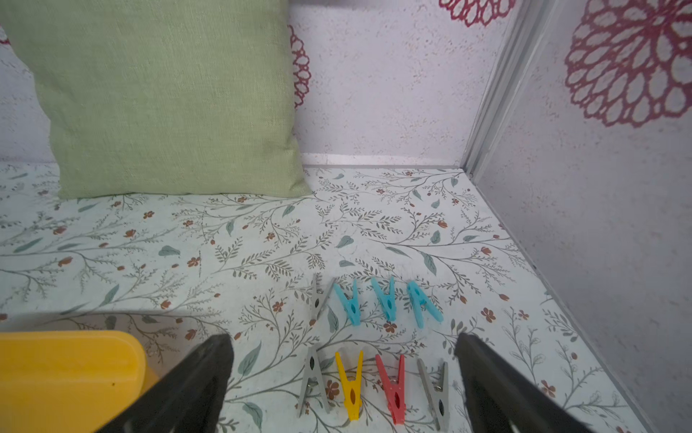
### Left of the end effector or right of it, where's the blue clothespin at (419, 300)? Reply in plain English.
For alignment with the blue clothespin at (419, 300), the direction of travel is right.

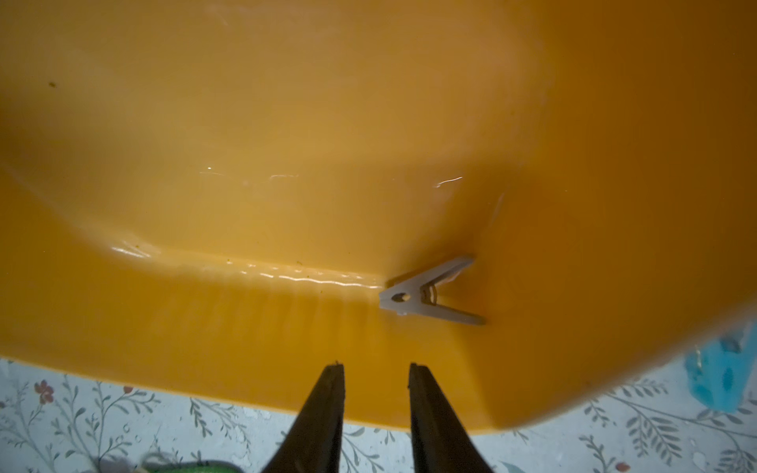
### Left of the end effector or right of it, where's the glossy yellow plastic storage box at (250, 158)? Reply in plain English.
For alignment with the glossy yellow plastic storage box at (250, 158), the direction of travel is left.

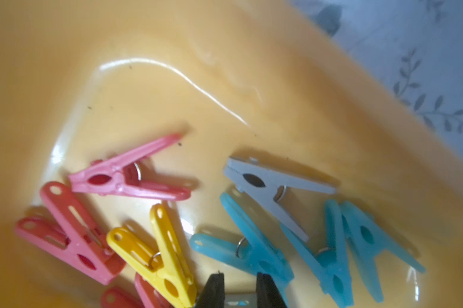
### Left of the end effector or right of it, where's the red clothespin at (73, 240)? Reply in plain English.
For alignment with the red clothespin at (73, 240), the direction of travel is left.

